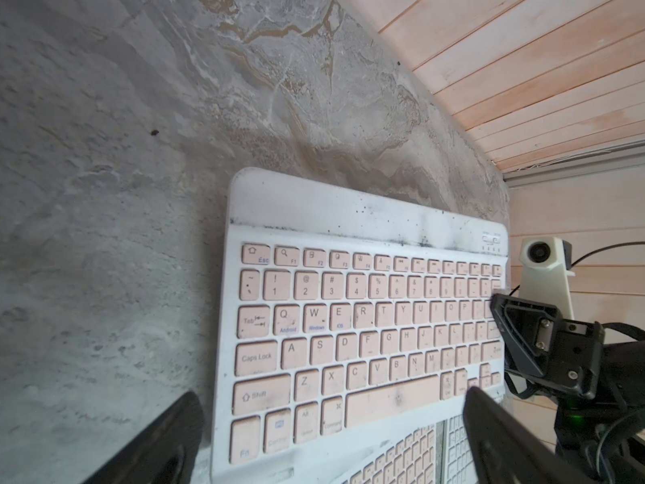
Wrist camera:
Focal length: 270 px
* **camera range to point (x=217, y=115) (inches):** 6
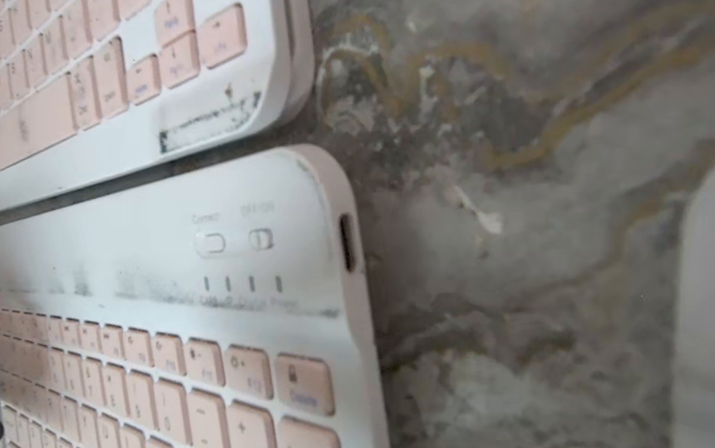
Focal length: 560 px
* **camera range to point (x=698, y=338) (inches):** 3
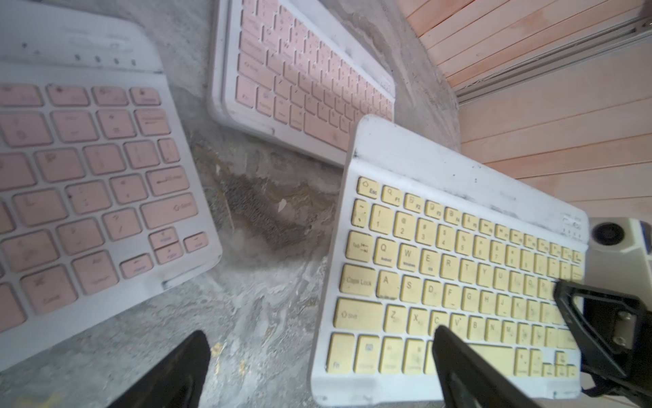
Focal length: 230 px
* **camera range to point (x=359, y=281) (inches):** 5
